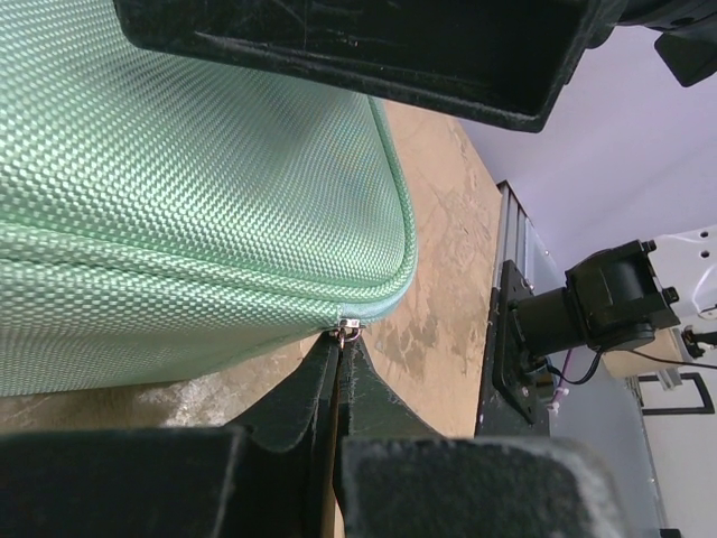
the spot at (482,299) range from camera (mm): 458
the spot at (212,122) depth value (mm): 107
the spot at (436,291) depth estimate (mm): 380
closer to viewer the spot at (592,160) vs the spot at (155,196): spot at (155,196)
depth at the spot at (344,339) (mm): 128
